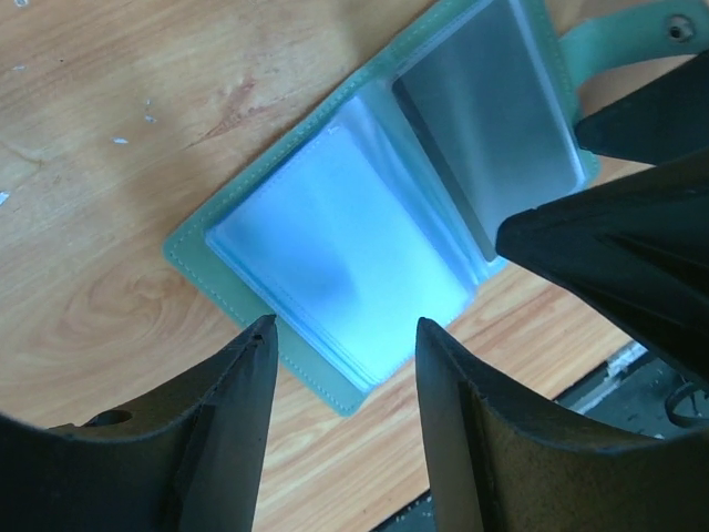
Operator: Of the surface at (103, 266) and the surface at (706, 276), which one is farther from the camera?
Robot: The surface at (103, 266), by depth.
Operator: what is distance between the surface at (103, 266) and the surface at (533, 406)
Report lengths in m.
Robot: Close to 0.132 m.
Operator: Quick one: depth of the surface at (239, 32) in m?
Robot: 0.144 m or so.
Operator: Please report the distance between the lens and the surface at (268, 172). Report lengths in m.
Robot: Looks like 0.157 m.
